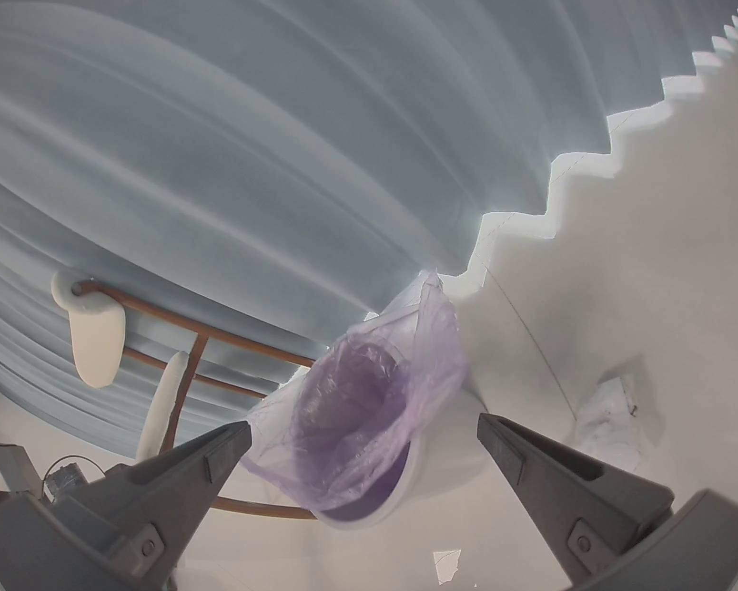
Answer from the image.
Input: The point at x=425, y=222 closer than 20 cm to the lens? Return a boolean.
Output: False
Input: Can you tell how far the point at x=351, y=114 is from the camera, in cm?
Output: 30.6 cm
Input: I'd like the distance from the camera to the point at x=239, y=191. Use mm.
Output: 348 mm
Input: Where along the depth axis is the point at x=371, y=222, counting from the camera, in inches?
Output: 18.0 in
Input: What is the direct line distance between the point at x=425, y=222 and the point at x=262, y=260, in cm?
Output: 35.5 cm
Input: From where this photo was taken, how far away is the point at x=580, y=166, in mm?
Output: 388 mm
